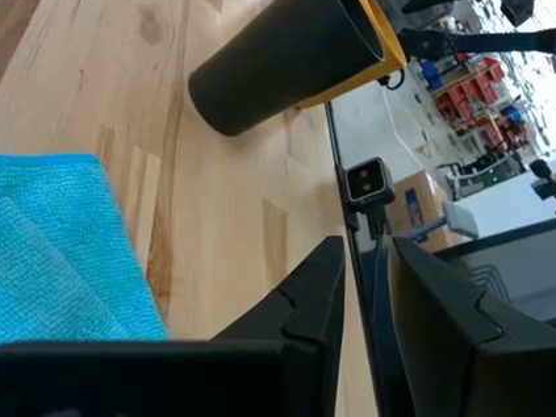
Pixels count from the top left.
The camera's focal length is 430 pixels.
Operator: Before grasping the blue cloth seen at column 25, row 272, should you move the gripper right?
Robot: No.
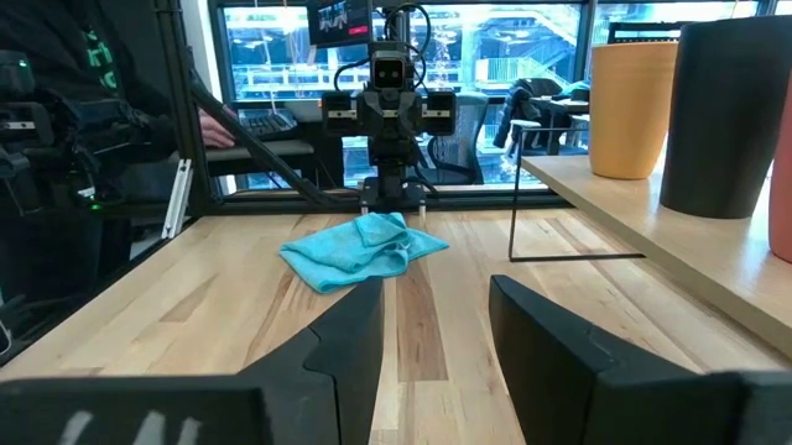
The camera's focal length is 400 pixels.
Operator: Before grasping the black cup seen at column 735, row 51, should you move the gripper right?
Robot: Yes.
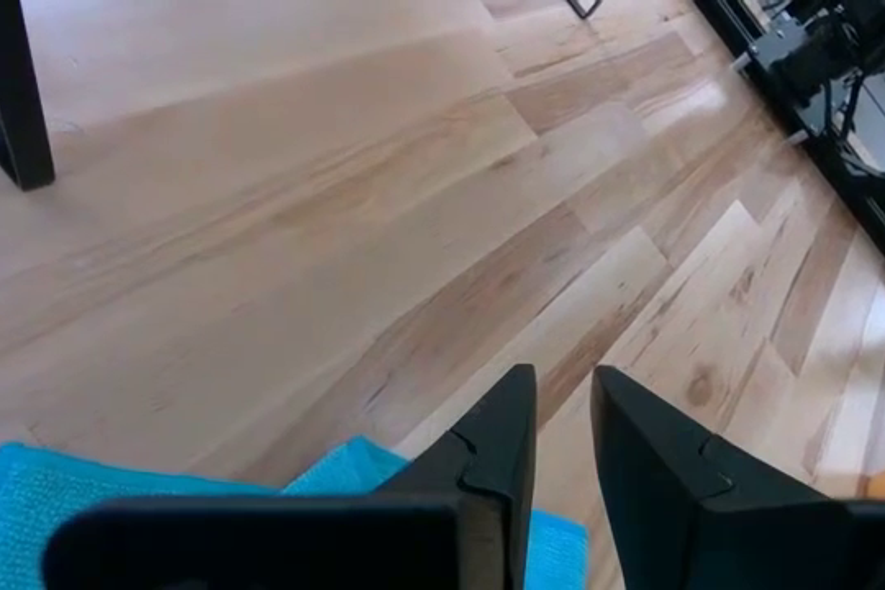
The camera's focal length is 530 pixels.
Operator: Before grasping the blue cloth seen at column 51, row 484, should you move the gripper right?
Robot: No.
